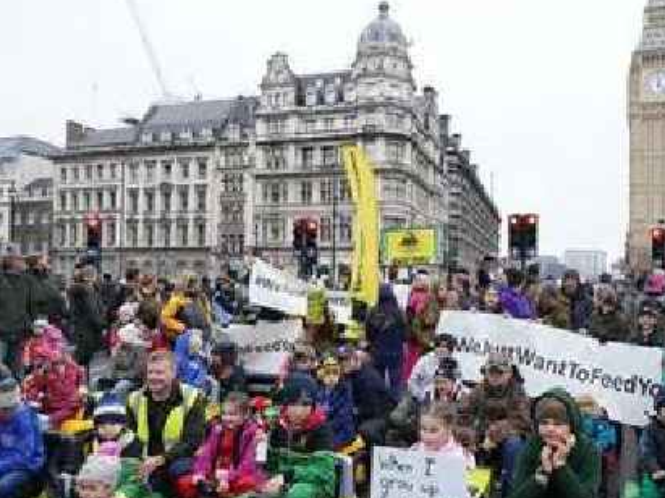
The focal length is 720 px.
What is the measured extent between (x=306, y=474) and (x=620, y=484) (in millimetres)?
3330

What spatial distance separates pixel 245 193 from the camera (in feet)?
231

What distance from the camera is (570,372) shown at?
20.9 feet

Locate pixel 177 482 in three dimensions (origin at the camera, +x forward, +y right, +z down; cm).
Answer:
(558, -118, 178)

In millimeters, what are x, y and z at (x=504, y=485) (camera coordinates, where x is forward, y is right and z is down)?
(5190, 1269, 1758)

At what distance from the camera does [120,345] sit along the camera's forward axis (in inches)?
365

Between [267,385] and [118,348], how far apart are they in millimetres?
1928

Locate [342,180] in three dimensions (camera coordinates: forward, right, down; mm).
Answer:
(64146, 935, -5995)

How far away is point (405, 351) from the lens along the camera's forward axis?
32.9 ft

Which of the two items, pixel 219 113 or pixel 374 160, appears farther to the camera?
pixel 219 113

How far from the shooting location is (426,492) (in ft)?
13.6

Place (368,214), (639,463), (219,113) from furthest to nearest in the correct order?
(219,113), (368,214), (639,463)

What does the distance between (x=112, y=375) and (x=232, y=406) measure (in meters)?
4.10

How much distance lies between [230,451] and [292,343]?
4391 mm

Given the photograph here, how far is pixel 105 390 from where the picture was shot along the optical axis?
8769 mm

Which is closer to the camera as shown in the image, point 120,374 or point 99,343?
point 120,374

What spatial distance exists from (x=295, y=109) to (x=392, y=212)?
1325 centimetres

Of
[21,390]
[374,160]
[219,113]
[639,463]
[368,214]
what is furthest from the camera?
[219,113]

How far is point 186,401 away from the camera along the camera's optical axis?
5.97 metres

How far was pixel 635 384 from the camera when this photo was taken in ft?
19.4

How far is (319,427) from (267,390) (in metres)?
4.01

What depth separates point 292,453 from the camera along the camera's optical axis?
5.45m
